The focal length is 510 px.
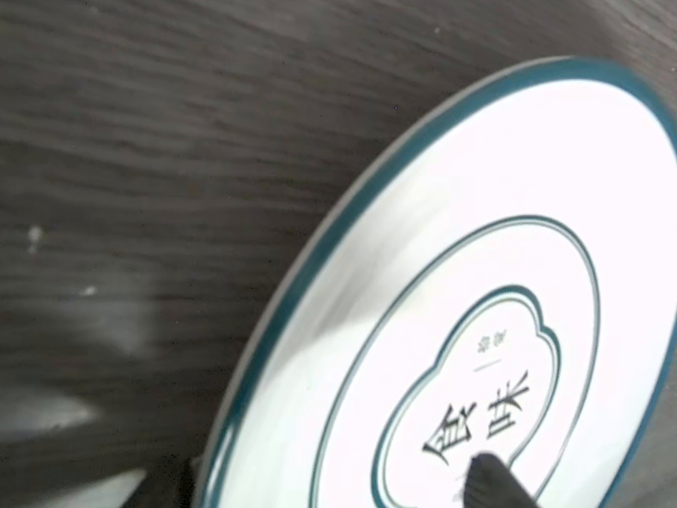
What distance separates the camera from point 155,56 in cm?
7.9

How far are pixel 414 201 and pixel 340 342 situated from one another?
32 millimetres

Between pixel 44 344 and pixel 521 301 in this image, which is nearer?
pixel 44 344

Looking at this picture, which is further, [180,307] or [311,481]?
[311,481]

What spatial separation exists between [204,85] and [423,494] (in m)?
0.121

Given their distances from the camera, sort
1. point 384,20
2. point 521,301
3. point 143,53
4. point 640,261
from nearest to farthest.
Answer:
point 143,53 < point 384,20 < point 521,301 < point 640,261

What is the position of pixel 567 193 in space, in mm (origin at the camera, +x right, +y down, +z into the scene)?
(61, -16, 136)

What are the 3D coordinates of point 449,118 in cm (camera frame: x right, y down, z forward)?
(2.1, -2.4, 9.3)

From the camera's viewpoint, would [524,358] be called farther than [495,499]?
Yes

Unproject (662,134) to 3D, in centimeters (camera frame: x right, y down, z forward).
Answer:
(8.7, -3.1, 13.6)

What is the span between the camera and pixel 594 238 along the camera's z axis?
15.5 cm

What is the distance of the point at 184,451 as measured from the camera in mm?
108

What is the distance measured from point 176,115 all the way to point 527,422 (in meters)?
0.147

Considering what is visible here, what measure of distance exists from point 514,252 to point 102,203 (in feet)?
0.337

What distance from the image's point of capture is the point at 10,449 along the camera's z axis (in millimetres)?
88

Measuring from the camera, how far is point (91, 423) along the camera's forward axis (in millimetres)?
94

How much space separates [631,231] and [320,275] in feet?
0.386

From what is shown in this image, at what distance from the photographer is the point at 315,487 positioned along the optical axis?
0.119m

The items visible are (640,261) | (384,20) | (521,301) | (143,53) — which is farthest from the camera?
(640,261)

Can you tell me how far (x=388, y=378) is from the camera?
126 mm

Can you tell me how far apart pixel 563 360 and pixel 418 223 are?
9.4 centimetres

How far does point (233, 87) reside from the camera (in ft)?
0.287

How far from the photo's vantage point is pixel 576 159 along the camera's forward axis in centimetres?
12.8
